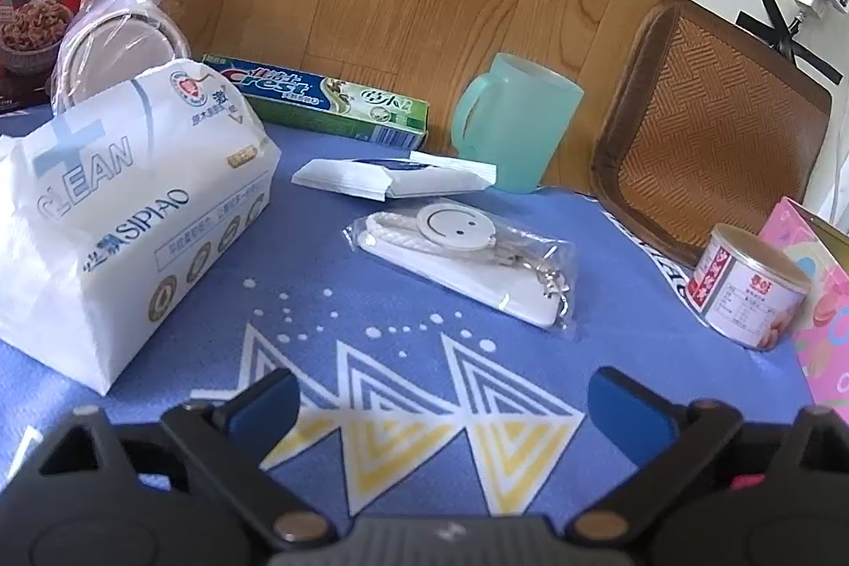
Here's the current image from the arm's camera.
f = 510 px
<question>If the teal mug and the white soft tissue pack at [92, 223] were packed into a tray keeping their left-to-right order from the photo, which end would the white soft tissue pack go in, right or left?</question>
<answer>left</answer>
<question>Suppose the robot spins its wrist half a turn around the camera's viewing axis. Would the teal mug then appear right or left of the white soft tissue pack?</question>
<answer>left</answer>
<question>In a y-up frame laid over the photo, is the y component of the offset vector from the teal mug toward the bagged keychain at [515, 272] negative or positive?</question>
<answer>negative</answer>
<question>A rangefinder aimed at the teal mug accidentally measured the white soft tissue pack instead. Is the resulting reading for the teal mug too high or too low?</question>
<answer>too low</answer>
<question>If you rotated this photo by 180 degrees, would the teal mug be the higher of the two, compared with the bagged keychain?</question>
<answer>no</answer>
